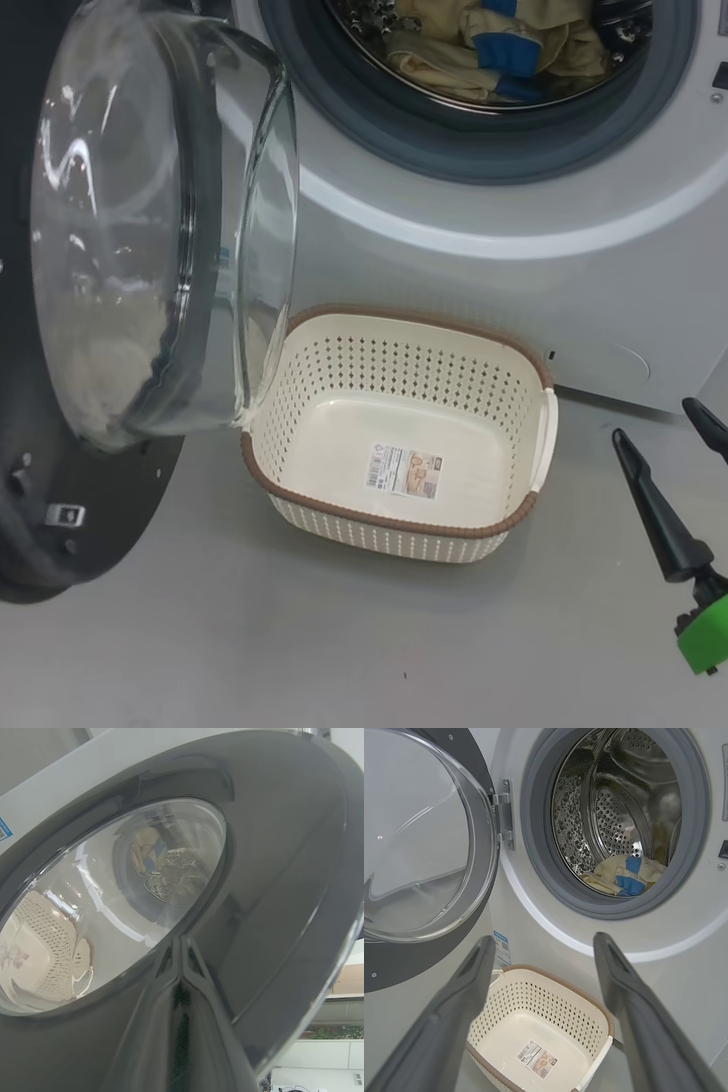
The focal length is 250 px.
| shallower of point column 7, row 756 and point column 62, row 784 | Point column 62, row 784. |
| shallower of point column 31, row 784 and point column 9, row 744 | Point column 31, row 784. |
| shallower of point column 94, row 746 and point column 15, row 768 | Point column 94, row 746. |
